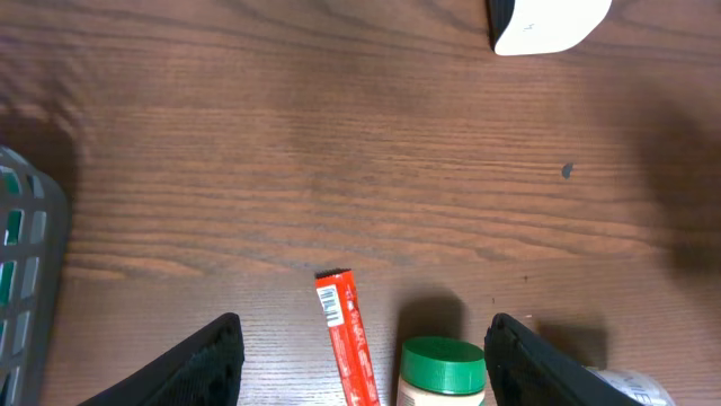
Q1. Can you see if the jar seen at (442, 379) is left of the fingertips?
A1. No

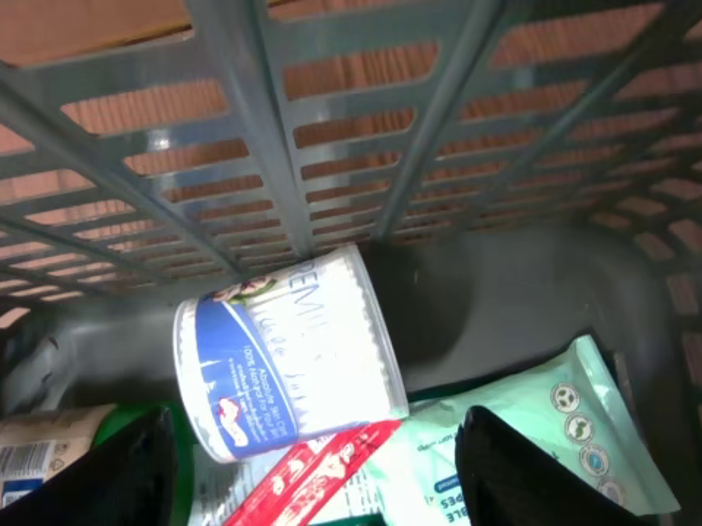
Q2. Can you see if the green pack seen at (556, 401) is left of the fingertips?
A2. No

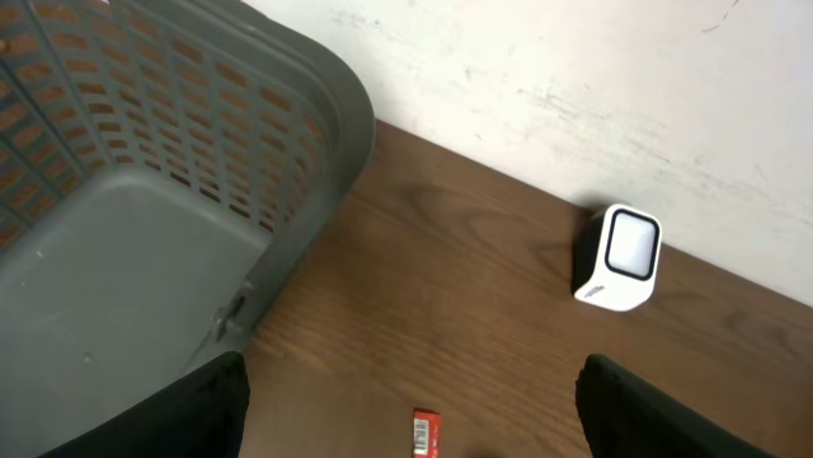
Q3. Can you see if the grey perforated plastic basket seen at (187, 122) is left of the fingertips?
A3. Yes

